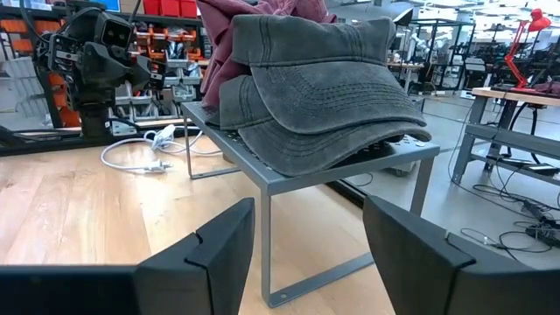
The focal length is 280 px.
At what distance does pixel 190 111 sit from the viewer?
0.414 meters

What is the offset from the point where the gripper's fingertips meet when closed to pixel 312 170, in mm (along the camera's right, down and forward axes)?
(16, -9, 124)

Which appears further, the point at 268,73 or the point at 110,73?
the point at 110,73

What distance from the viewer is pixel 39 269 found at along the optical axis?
0.035m

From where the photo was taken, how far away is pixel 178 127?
2.315 feet

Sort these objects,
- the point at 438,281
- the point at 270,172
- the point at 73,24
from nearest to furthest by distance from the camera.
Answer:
the point at 438,281 → the point at 270,172 → the point at 73,24

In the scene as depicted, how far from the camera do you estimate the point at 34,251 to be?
302 mm

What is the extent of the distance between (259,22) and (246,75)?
54mm

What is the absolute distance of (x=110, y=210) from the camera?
1.245 feet

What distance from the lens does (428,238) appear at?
7.0 cm

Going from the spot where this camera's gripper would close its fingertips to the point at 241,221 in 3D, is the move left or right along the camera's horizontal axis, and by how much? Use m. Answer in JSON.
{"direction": "left", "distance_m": 0.022}

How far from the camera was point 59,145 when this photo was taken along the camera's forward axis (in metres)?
0.580

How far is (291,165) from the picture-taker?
0.236 metres

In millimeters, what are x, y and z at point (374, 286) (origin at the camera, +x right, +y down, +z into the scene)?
(97, 132, 291)

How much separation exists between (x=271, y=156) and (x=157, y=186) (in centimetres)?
27.9

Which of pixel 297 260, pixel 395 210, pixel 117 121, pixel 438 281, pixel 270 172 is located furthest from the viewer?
pixel 117 121

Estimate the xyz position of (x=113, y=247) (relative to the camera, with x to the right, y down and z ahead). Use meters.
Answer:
(-0.191, 0.100, 0.317)

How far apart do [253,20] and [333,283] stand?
11.07 inches

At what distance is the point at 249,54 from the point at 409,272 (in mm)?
267

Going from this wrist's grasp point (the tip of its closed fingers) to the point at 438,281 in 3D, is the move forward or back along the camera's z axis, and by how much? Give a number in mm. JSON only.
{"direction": "back", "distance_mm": 46}

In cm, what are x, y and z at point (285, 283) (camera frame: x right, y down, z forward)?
(0.5, 12.7, 28.7)

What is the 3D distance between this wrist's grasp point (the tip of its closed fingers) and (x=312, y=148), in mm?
134

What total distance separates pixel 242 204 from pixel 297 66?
210mm

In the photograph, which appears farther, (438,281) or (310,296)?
(310,296)

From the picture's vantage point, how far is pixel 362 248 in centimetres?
34.4

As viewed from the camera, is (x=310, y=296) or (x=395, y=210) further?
(x=310, y=296)

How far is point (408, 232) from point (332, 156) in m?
0.161
